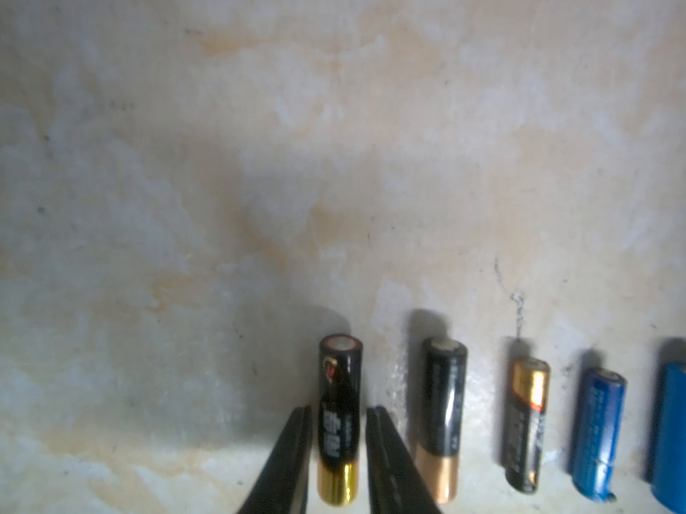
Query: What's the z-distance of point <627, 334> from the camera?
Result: Roughly 10.0 centimetres.
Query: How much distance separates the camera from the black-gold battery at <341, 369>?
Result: Roughly 8.6 centimetres.
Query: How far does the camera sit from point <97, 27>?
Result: Roughly 8.4 centimetres.
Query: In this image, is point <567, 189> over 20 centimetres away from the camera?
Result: No.
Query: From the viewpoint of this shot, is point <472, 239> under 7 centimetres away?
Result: No.
